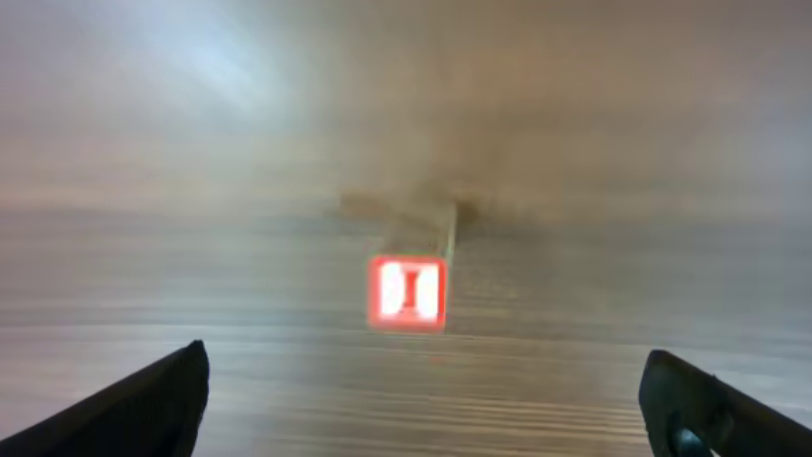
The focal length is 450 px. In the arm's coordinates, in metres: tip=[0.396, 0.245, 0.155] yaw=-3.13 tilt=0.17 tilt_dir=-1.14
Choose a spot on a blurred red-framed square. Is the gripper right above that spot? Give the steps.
Blurred red-framed square: at (407, 292)
Where the gripper would land: (448, 185)
Offset right in the image ≈ -0.014 m
Offset up in the image ≈ -0.028 m
Image right, in the arm's axes = (cos(yaw), sin(yaw)) = (cos(-3.13), sin(-3.13)) = (-1.000, -0.012)
Image up, in the arm's axes = (-sin(yaw), cos(yaw)) = (0.012, -1.000)
Move = offset right · image right + offset up · image up = -0.014 · (-1.000, -0.012) + (-0.028) · (0.012, -1.000) = (0.014, 0.028) m
Goal = tip + move = (0.396, 0.245) + (0.014, 0.028) = (0.410, 0.273) m
Distance to move = √(0.014² + 0.028²) = 0.031 m
Lined up (within 0.02 m)? 0.031 ≥ 0.02, so no
